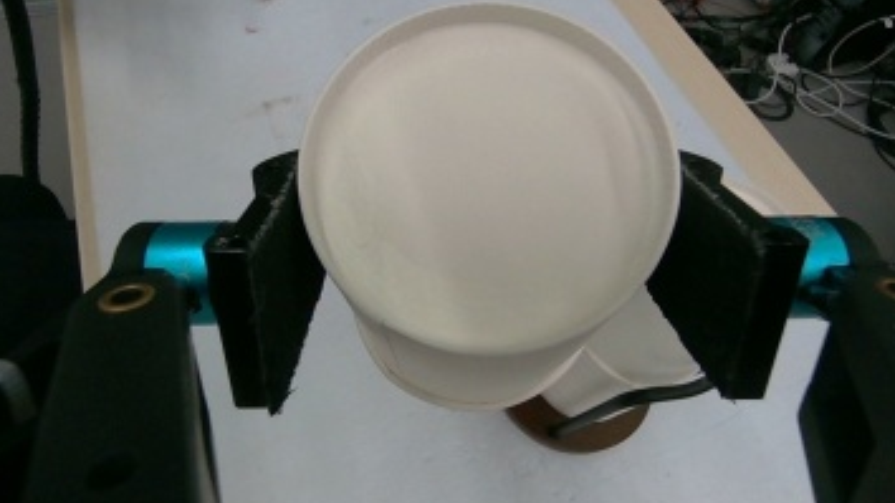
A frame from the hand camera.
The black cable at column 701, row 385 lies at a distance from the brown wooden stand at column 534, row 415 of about 12.8 cm.
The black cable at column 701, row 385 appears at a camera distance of 23.9 cm.
